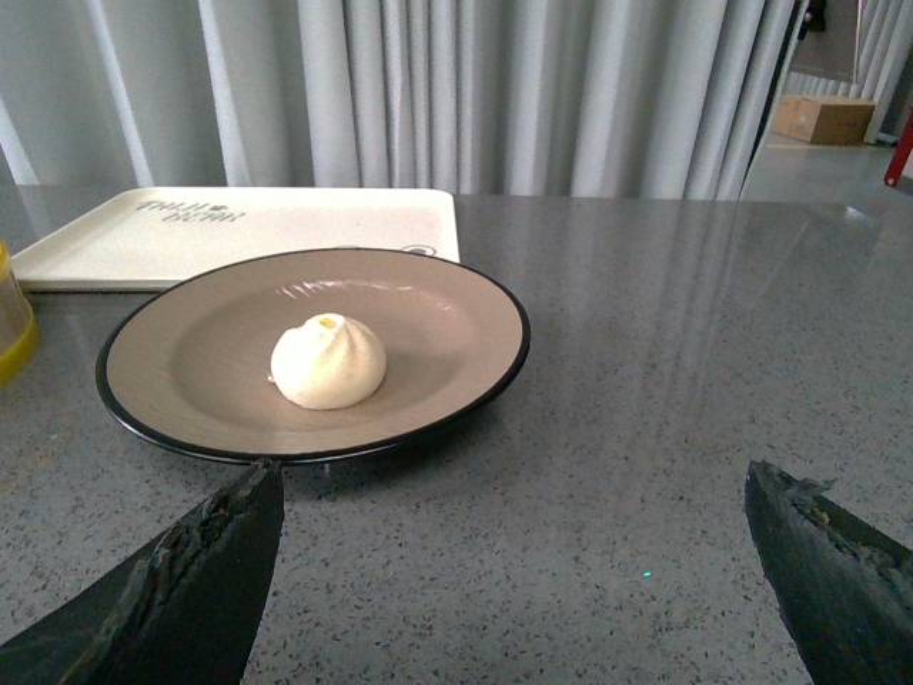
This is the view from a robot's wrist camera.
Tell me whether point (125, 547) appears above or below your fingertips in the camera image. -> below
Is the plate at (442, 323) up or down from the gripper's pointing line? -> down
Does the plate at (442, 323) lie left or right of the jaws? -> left
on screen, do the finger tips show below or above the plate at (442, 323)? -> below
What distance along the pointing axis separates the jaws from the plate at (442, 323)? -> 237 millimetres
